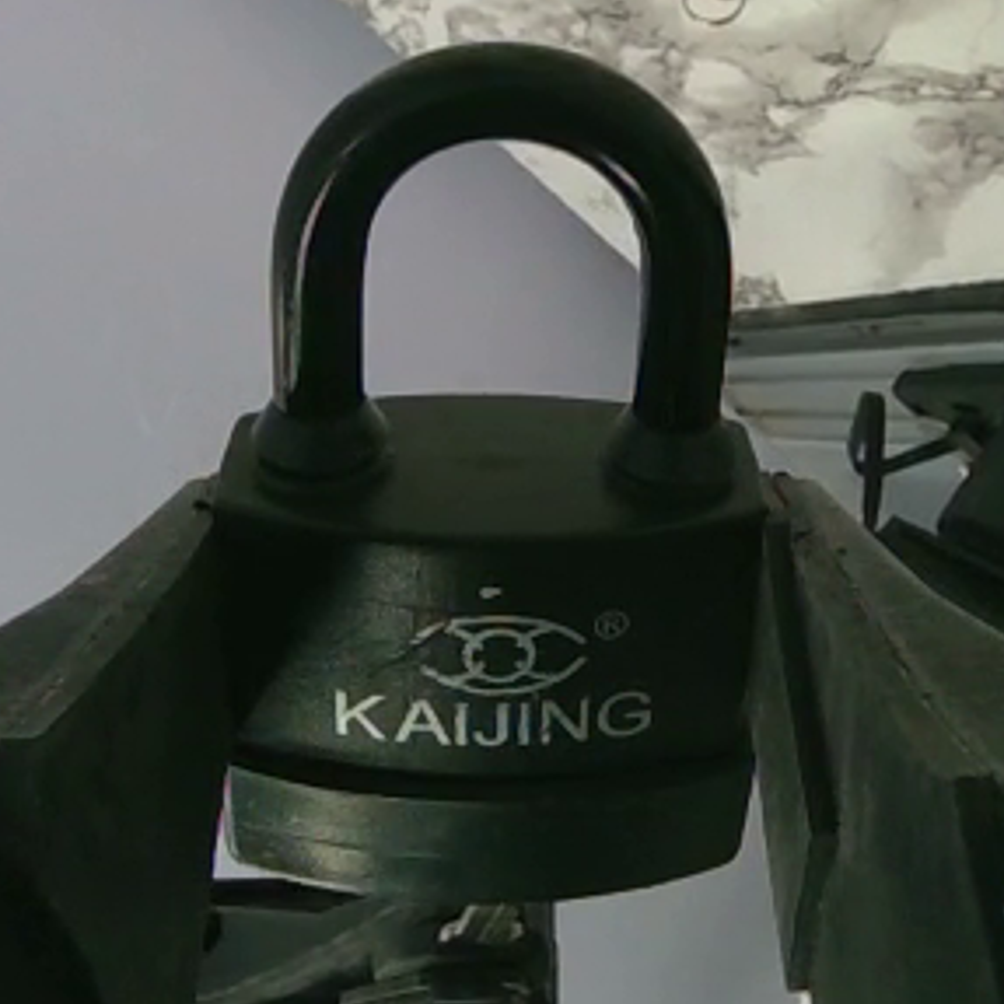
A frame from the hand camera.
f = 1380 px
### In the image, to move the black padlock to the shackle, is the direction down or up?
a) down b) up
b

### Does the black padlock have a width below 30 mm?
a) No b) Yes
a

